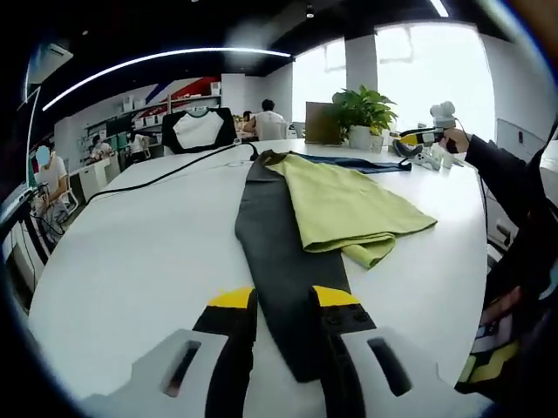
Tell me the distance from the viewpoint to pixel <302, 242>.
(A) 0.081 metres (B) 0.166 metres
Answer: B
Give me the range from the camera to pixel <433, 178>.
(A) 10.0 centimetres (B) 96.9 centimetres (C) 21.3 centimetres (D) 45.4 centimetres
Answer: D
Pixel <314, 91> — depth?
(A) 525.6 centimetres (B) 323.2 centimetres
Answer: B
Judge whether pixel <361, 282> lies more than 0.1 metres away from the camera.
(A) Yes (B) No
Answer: A
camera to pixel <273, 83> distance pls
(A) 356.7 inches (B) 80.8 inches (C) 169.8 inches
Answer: C
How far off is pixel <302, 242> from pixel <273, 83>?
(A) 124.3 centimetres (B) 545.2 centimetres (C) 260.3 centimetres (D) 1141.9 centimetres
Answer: B
